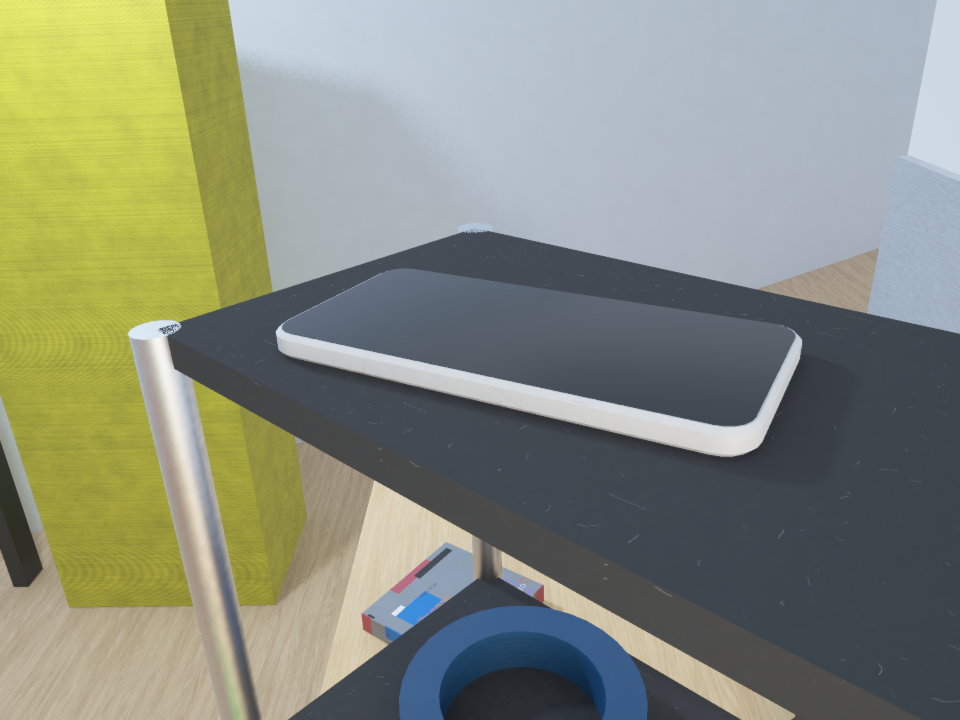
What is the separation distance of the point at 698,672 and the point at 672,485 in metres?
0.576

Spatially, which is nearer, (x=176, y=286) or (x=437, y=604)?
(x=437, y=604)

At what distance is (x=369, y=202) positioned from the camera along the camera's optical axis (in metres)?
2.724

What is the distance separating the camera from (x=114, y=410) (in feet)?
6.126

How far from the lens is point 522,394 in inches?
8.28

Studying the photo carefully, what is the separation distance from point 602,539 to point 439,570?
2.120 ft

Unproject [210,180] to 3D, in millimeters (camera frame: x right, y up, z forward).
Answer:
(-583, 388, 1706)

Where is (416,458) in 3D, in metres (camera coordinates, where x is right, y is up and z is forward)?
(-0.016, -0.024, 0.194)

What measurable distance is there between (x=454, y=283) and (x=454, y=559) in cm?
56.0

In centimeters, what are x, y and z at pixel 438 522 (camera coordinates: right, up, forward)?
(-4.7, -18.3, 88.9)

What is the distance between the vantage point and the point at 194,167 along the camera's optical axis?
1.622 meters

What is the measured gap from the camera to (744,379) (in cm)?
20.9

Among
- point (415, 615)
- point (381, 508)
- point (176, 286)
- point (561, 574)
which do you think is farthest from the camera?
point (176, 286)

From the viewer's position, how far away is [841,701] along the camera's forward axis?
0.426ft

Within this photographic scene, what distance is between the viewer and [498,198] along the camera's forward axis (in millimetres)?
3030

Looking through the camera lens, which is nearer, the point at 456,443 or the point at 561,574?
the point at 561,574

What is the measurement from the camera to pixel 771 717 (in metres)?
0.638

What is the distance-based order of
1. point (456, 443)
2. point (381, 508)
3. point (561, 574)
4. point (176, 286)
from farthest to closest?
point (176, 286)
point (381, 508)
point (456, 443)
point (561, 574)

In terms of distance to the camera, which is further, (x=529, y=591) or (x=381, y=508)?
(x=381, y=508)

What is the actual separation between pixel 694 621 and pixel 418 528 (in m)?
0.755

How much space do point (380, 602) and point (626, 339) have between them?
577mm

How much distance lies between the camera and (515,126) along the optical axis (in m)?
2.965

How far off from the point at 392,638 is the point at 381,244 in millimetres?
2209
